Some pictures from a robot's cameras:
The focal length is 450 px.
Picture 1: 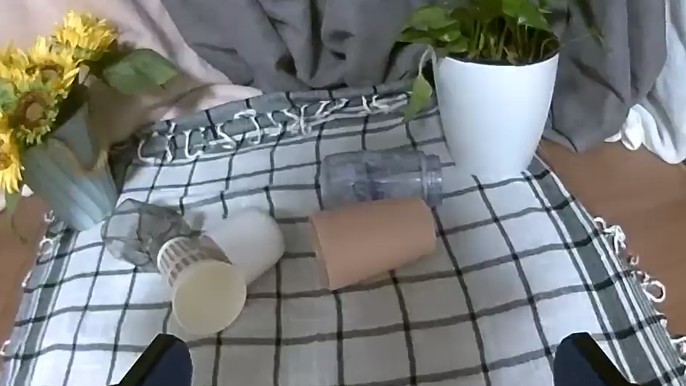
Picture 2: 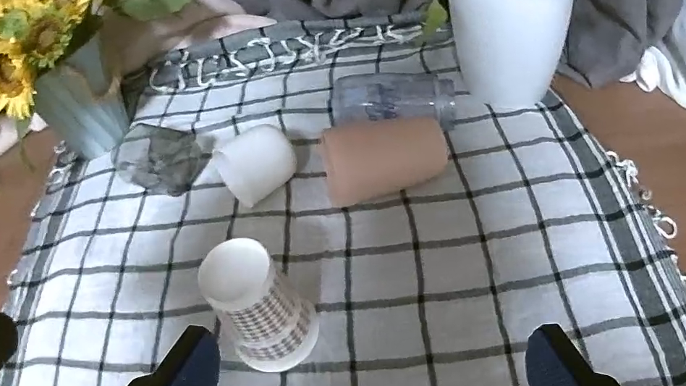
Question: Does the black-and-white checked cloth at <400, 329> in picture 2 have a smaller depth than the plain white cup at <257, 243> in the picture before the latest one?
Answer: Yes

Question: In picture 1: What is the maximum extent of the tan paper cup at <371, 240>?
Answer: 11.0 centimetres

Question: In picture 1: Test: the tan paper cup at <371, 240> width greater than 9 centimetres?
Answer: No

